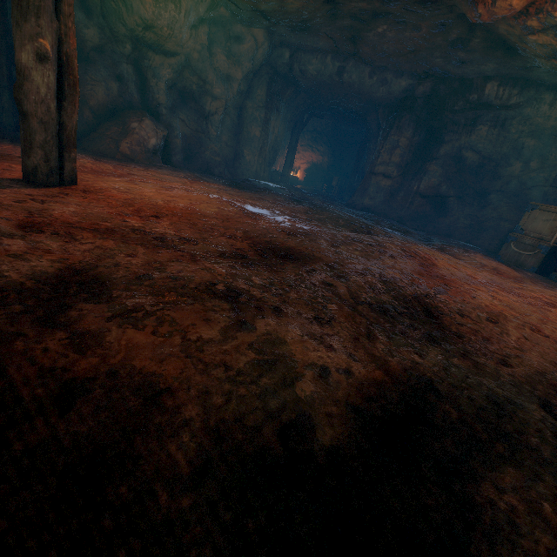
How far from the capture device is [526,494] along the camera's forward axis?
1.01 metres

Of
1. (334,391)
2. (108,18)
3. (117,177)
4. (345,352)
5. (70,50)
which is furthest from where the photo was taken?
(108,18)

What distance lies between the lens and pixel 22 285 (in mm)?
1430

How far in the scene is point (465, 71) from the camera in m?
8.96

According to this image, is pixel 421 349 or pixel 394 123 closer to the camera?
pixel 421 349

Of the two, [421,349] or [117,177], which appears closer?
[421,349]

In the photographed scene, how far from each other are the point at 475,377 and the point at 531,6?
26.6ft

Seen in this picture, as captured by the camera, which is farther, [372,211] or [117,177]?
[372,211]

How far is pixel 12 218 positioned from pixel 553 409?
3850 millimetres

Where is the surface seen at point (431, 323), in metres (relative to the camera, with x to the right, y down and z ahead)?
(1.35, 0.39, 2.45)

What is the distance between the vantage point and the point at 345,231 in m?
5.62

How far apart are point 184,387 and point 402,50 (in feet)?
38.9

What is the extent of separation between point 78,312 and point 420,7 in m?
9.27

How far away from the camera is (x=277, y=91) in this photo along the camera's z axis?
1234 cm

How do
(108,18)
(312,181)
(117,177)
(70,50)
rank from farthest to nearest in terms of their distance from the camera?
(312,181)
(108,18)
(117,177)
(70,50)

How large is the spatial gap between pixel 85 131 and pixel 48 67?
6064 millimetres

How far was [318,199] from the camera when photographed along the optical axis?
12.2 metres

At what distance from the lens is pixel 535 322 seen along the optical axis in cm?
302

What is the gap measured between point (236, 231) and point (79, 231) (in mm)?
1584

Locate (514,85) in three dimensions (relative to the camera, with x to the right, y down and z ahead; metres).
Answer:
(7.38, -6.02, 8.70)

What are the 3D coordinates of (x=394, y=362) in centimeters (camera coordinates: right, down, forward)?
(67, 49, 162)

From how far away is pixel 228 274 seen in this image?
2.12m

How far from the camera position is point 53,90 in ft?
10.1
